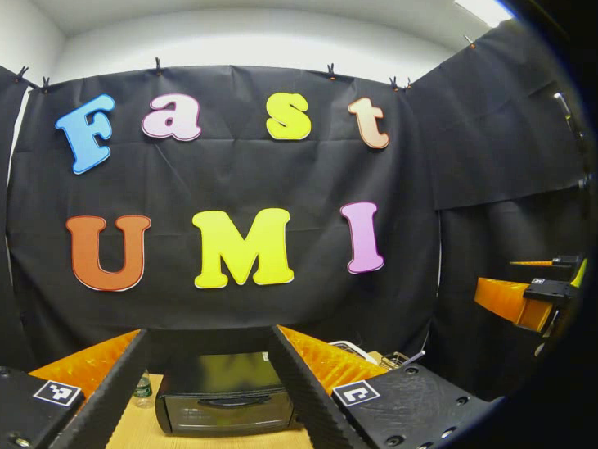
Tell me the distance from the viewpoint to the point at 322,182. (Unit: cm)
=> 92.6 cm
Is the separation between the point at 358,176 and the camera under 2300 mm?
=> yes
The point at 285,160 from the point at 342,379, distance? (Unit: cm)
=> 86.2 cm
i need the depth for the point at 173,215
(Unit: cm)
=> 73.3 cm
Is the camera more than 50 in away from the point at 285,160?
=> no
